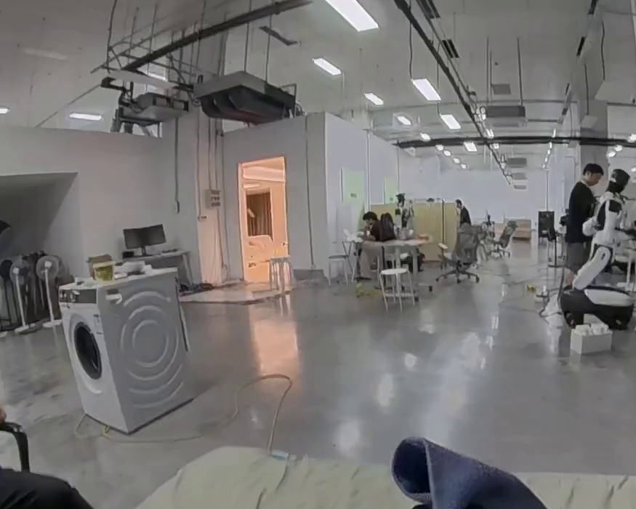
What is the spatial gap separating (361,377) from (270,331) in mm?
1772

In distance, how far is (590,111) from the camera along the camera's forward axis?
5848mm

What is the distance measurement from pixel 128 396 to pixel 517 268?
589.6cm

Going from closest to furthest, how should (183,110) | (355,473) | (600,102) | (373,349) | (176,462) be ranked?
(355,473)
(176,462)
(373,349)
(600,102)
(183,110)

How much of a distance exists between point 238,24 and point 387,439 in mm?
5174

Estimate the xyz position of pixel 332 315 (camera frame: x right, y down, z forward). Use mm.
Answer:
(159, 700, 4759)

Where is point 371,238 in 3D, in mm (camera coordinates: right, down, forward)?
(804, -251, 6284)

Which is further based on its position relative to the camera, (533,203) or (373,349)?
(533,203)

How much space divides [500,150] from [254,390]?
583.0cm

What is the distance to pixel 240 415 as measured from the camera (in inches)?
93.54

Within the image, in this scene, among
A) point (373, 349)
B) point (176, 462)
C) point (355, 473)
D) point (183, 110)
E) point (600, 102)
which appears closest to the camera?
point (355, 473)

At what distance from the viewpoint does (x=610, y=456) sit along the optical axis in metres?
1.320

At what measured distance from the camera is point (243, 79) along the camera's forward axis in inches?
249.42

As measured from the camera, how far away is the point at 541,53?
6.204 meters

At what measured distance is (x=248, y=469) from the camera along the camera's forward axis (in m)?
0.917

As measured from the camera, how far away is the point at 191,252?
7.536 metres

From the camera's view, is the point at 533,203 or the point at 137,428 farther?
the point at 533,203

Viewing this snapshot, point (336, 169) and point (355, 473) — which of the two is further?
point (336, 169)

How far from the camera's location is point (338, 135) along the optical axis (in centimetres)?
712.6

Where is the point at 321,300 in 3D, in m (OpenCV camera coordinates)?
(0.044, 0.623, 5.684)

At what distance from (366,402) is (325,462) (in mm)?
1532

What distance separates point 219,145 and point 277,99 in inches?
60.26

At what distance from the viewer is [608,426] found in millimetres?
1566
